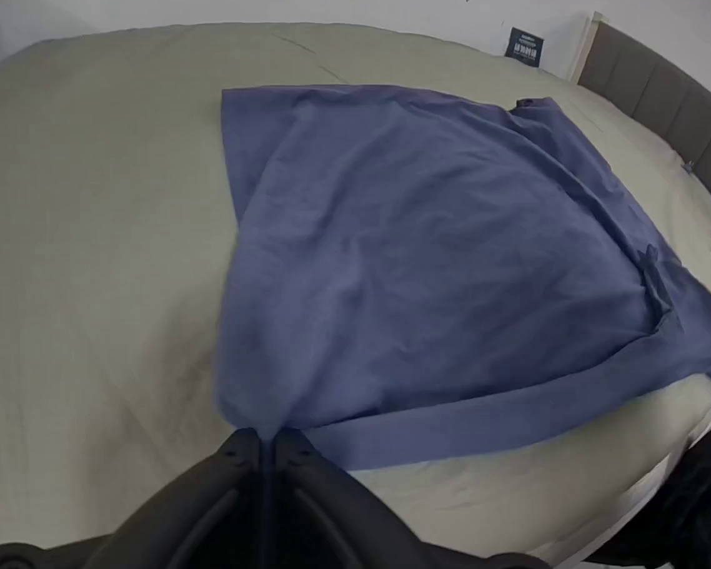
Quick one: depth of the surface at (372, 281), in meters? 0.242 m
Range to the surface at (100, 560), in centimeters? 3.8 cm
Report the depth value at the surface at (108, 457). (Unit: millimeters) 140 mm
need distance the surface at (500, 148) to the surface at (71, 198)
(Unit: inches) 19.3 in
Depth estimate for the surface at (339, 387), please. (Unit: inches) 7.3 in
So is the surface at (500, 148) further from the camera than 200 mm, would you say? Yes
